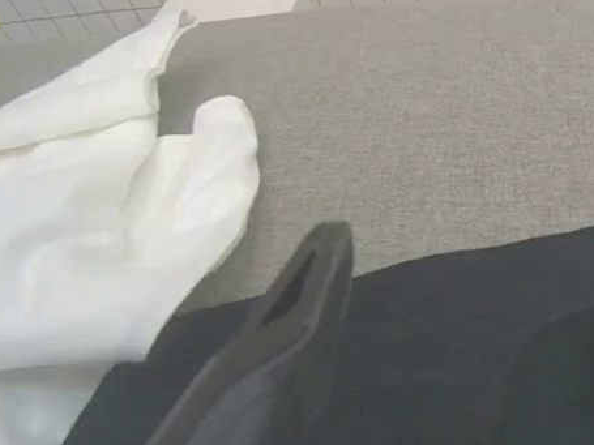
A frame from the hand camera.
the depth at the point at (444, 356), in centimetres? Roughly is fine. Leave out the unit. 20
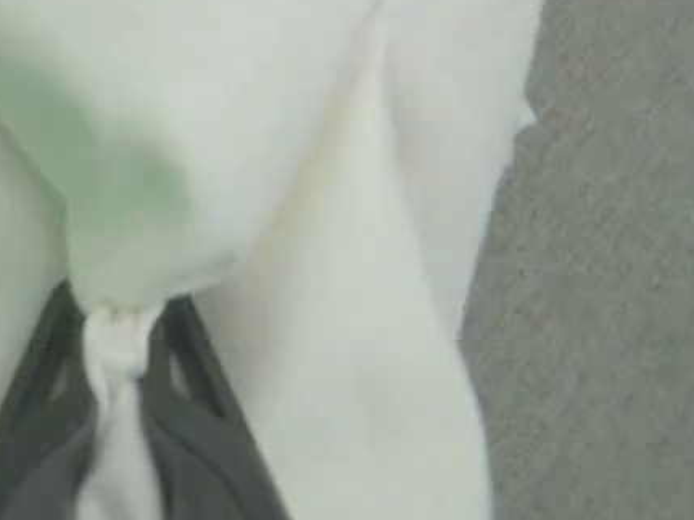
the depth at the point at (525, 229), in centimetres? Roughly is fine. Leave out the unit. 20
